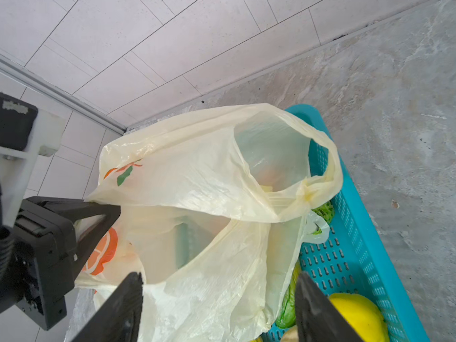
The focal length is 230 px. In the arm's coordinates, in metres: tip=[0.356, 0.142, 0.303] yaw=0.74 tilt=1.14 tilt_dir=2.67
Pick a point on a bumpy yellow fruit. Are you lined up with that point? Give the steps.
Bumpy yellow fruit: pixel (361, 313)
Where the gripper would land if lowered straight down: (344, 293)
Gap right in the picture ≈ 0.014 m
Gap up in the picture ≈ -0.018 m
Picture right, in the arm's axes = (cos(yaw), sin(yaw)) = (cos(0.74), sin(0.74)) = (0.738, 0.674)
Picture up, in the arm's axes = (-sin(yaw), cos(yaw)) = (-0.674, 0.738)
Move = gap right * picture right + gap up * picture up = 0.014 * (0.738, 0.674) + (-0.018) * (-0.674, 0.738) = (0.022, -0.004) m
Goal = tip + move = (0.356, 0.142) + (0.022, -0.004) = (0.378, 0.138) m
Length of the move = sqrt(0.022^2 + (-0.004)^2) = 0.022 m
Lined up (within 0.02 m)? 0.022 >= 0.02, so no
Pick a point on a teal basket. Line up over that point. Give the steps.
Teal basket: pixel (347, 263)
Where the gripper would land if lowered straight down: (344, 293)
Gap right in the picture ≈ 0.004 m
Gap up in the picture ≈ 0.033 m
Picture right, in the arm's axes = (cos(yaw), sin(yaw)) = (cos(0.74), sin(0.74)) = (0.738, 0.674)
Picture up, in the arm's axes = (-sin(yaw), cos(yaw)) = (-0.674, 0.738)
Move = gap right * picture right + gap up * picture up = 0.004 * (0.738, 0.674) + 0.033 * (-0.674, 0.738) = (-0.019, 0.027) m
Goal = tip + move = (0.356, 0.142) + (-0.019, 0.027) = (0.337, 0.169) m
Length of the move = sqrt((-0.019)^2 + 0.027^2) = 0.033 m
Lined up before moving (within 0.02 m)? 0.033 >= 0.02, so no
